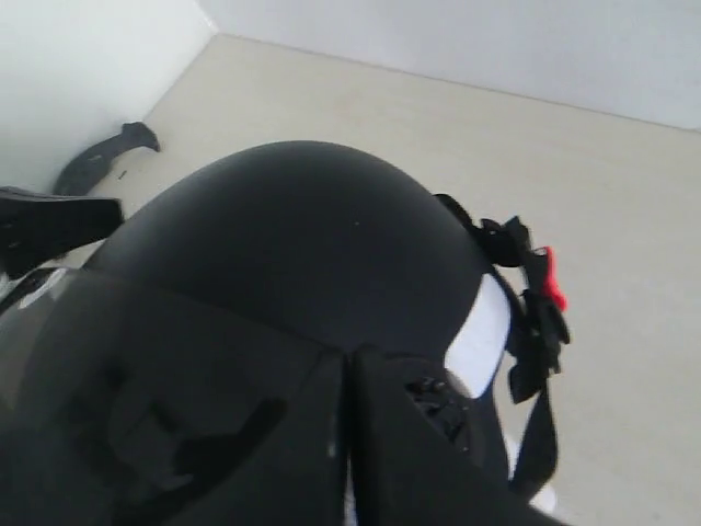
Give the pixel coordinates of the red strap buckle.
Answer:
[550,279]

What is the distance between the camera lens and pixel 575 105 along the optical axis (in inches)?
24.27

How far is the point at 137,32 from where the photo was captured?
0.868 meters

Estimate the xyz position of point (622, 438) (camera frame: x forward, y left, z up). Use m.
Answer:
(0.441, -0.221, -0.160)

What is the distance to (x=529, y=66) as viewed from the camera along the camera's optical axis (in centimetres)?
59.6

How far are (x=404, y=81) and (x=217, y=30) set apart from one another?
16.28 inches

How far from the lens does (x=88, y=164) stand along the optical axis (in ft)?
2.997

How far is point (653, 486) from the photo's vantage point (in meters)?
0.417

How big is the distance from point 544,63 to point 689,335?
305mm

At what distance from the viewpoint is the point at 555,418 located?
469mm

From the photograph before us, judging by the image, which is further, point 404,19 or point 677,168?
point 404,19

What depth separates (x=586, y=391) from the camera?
469 mm

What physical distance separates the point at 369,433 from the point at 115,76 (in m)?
0.917

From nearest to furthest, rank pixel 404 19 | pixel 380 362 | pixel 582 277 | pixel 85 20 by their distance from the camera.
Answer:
pixel 380 362, pixel 582 277, pixel 404 19, pixel 85 20

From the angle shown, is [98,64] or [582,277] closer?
[582,277]

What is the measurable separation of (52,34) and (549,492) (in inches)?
32.95

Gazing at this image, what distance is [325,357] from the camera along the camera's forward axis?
109 mm

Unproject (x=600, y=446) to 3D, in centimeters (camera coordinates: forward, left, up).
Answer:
(44.4, -20.5, -16.8)
